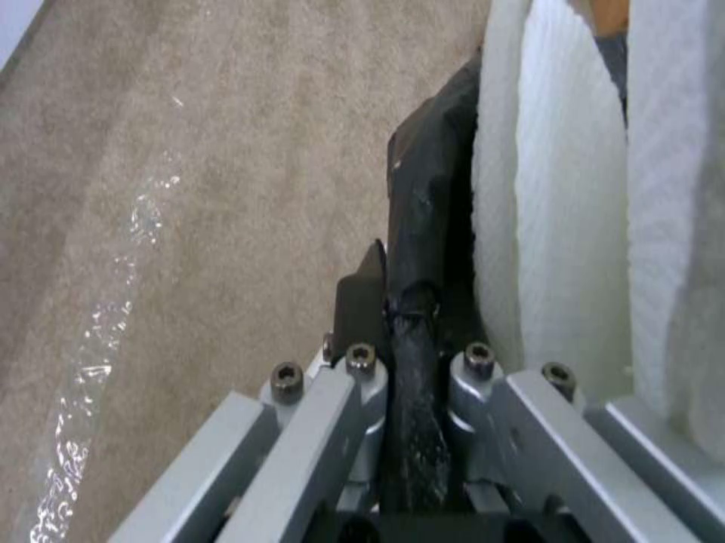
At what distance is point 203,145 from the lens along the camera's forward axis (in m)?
0.548

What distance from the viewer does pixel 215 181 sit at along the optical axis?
0.536 metres

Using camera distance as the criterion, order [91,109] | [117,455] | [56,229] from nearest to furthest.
[117,455] → [56,229] → [91,109]

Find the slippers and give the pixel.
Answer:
(566, 227)

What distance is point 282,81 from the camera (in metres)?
0.624

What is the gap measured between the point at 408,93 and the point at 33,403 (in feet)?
2.093

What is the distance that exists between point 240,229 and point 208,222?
0.141ft

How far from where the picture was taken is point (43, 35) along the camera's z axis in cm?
53.5

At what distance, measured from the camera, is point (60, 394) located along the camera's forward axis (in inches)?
16.04

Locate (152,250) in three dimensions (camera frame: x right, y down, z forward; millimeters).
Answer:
(-276, -19, 482)

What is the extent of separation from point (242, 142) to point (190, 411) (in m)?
0.302

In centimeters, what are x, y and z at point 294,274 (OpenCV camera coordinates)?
(-9.6, 0.6, 52.4)

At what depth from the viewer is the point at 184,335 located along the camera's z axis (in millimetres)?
461

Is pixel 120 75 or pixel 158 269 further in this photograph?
pixel 120 75

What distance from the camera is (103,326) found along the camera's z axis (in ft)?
1.444

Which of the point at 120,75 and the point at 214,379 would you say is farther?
the point at 120,75

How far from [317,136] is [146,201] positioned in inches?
10.28

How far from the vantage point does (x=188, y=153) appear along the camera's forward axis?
1.764 ft
